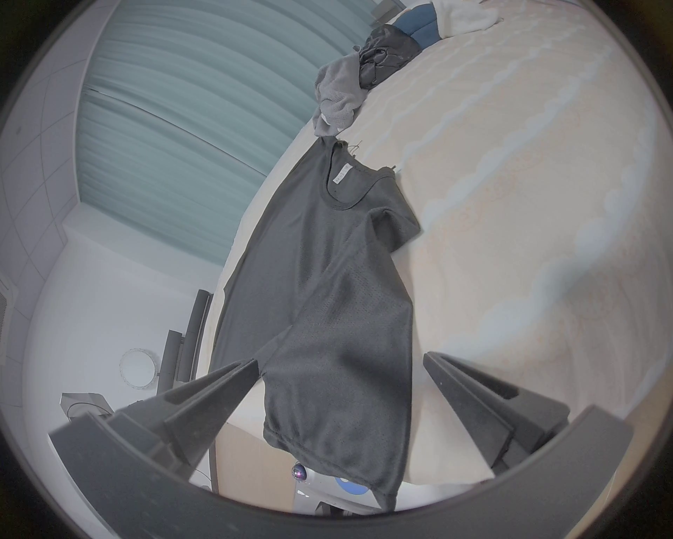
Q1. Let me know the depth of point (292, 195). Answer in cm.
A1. 36.9 cm.

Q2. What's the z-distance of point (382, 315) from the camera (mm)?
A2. 108 mm.

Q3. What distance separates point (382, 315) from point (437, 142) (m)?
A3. 0.152 m.

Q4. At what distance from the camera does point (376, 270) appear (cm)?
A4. 11.7 cm.

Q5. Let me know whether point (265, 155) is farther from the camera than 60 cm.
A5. Yes.

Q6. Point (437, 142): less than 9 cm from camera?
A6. No.

